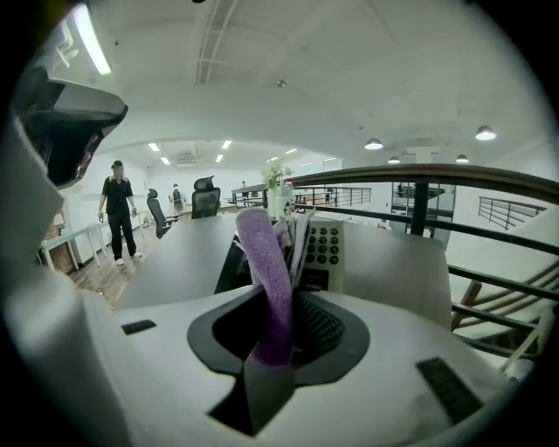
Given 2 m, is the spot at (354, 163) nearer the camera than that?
nope
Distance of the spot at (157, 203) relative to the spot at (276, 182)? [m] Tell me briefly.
Roughly 2.42 m in a straight line.
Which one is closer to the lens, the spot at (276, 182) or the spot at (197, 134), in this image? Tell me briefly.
the spot at (276, 182)
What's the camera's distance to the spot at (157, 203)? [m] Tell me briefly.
Estimated at 1.82 m.
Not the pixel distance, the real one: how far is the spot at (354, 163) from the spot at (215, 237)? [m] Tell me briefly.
Estimated: 6.02 m.
